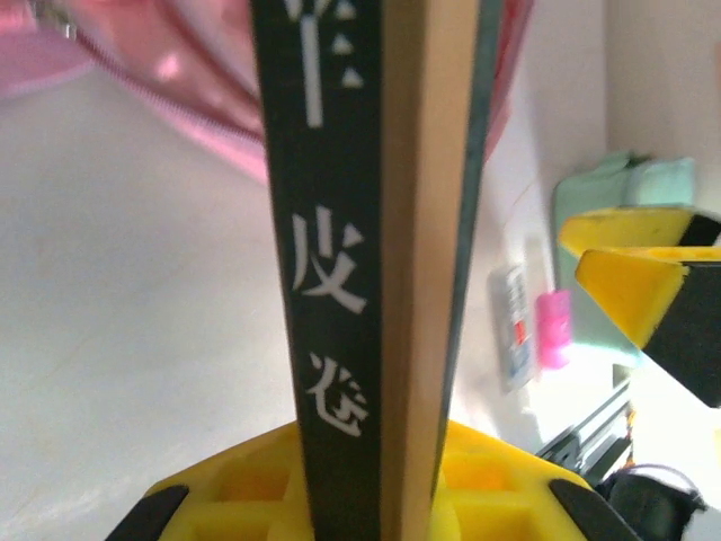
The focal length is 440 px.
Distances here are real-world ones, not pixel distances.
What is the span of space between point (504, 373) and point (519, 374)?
0.105 ft

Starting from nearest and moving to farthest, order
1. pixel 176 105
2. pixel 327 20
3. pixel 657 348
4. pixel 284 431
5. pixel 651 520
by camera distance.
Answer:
pixel 327 20 < pixel 284 431 < pixel 657 348 < pixel 176 105 < pixel 651 520

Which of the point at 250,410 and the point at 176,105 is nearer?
the point at 176,105

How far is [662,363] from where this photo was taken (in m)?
0.161

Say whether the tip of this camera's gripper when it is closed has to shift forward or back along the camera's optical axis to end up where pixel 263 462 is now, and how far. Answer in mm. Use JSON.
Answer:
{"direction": "back", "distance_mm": 22}

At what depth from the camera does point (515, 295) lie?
448mm

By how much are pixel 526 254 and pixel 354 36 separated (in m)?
0.483

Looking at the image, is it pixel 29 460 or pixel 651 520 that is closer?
pixel 29 460

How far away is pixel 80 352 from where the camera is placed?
206mm

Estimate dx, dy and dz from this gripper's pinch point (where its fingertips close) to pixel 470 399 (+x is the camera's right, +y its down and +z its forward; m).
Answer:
(0.102, 0.088, 0.326)

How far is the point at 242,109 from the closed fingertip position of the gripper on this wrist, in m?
0.167

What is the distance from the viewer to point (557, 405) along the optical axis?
544mm

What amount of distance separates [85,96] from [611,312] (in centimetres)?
24.8

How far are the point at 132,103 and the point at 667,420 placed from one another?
0.830m

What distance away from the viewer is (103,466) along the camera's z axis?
0.214 meters

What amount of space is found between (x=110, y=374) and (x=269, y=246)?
0.110m

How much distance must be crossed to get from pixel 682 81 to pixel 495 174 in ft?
1.322

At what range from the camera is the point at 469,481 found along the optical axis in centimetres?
7.3

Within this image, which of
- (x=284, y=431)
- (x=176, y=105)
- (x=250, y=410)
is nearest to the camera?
(x=284, y=431)

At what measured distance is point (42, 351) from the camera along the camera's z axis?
196 mm

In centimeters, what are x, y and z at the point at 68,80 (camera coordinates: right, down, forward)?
(-13.4, -8.6, 20.0)

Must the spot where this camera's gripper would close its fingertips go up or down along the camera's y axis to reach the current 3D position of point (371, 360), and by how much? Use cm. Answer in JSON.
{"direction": "up", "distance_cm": 2.6}

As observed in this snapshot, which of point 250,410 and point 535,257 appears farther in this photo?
point 535,257

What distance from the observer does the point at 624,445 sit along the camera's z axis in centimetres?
67.6

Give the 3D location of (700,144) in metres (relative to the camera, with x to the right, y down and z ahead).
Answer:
(0.475, -0.175, 0.614)

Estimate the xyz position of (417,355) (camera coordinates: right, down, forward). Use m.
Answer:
(0.006, 0.009, 0.045)

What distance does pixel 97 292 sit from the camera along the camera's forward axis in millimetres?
210
